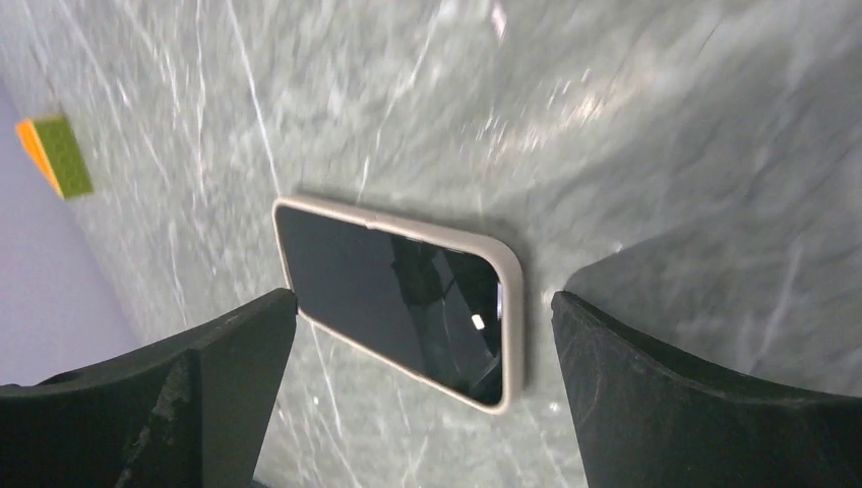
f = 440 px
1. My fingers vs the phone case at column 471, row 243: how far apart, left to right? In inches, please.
0.7 right
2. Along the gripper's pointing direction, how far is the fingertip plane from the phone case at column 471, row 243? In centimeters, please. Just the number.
2.0
